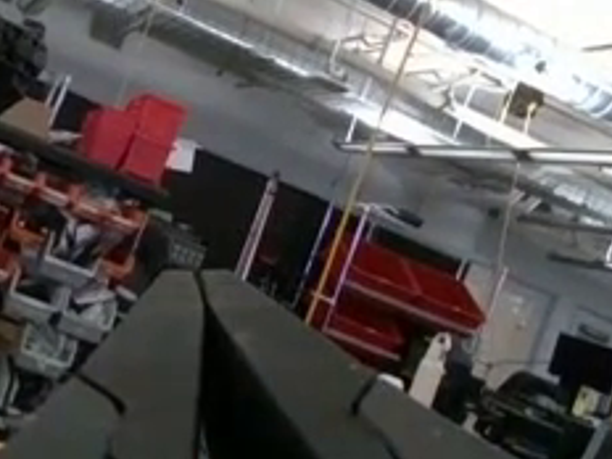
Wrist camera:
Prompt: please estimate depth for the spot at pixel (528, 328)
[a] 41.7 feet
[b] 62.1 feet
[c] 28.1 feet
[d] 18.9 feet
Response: d

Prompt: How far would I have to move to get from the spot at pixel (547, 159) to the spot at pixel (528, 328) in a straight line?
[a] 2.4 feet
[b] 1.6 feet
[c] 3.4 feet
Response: c

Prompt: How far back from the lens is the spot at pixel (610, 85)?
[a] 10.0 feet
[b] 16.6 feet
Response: b

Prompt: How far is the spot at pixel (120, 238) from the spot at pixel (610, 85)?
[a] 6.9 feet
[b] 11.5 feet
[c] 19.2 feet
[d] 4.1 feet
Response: b

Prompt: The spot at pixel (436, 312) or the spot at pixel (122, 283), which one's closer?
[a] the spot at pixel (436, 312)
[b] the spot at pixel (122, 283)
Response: b

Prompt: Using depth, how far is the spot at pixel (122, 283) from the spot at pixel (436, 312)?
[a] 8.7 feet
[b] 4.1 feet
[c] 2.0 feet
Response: a

